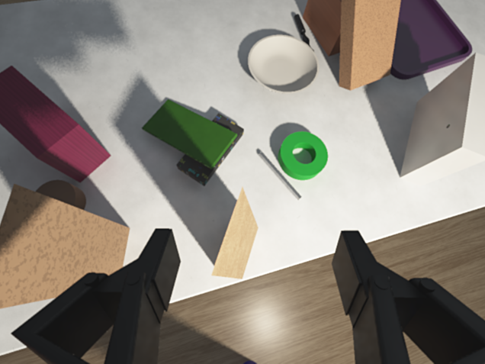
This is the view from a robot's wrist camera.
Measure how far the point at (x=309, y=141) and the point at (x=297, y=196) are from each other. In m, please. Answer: 0.079 m
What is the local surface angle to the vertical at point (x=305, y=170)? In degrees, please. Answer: 90°
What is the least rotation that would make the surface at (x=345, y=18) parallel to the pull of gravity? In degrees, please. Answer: 0°
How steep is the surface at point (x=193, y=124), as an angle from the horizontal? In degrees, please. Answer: 12°
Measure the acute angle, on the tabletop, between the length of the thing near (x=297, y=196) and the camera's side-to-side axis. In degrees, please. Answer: 51°
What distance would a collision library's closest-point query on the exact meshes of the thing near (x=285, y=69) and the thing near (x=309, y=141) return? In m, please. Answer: 0.061 m
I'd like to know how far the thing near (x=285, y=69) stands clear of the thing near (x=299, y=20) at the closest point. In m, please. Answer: 0.014 m
